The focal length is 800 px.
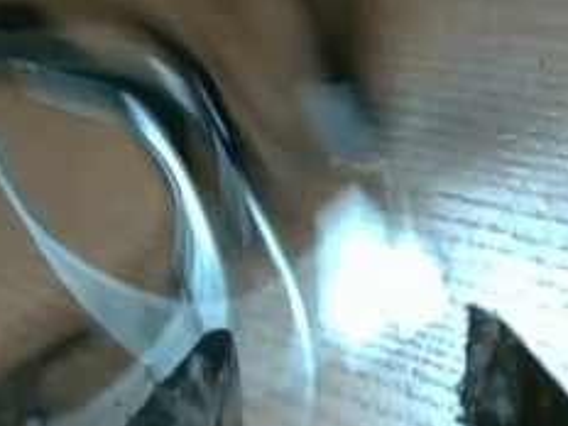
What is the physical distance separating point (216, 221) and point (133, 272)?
4.2 centimetres

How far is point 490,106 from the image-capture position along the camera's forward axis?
18.3cm

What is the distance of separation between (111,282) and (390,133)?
4.69 inches

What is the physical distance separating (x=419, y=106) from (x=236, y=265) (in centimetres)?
7.9

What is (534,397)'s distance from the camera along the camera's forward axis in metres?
0.081

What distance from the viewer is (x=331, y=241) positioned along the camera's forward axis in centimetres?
21.9

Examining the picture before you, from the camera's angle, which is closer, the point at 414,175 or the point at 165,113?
the point at 414,175

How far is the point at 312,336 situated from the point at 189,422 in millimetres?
156

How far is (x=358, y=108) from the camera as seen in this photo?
0.203m

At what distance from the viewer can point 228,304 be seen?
0.246m

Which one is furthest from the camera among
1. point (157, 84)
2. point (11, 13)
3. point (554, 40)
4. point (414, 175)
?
point (11, 13)

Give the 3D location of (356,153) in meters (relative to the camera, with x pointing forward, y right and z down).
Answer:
(0.207, 0.019, -0.016)

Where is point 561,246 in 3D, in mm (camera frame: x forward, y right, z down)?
(184, 65, 8)

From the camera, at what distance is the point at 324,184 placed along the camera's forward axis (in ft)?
0.705

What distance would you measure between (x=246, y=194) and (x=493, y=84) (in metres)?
0.081

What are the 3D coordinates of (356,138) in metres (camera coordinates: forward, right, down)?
(0.205, 0.019, -0.020)

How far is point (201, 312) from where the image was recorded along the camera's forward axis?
0.830ft

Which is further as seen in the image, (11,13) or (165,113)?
(11,13)

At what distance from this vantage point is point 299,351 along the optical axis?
9.29 inches

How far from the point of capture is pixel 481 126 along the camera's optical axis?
18.6cm

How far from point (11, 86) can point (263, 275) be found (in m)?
0.113

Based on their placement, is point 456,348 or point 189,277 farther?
point 189,277

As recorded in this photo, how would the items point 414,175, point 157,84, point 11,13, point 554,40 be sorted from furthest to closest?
1. point 11,13
2. point 157,84
3. point 414,175
4. point 554,40
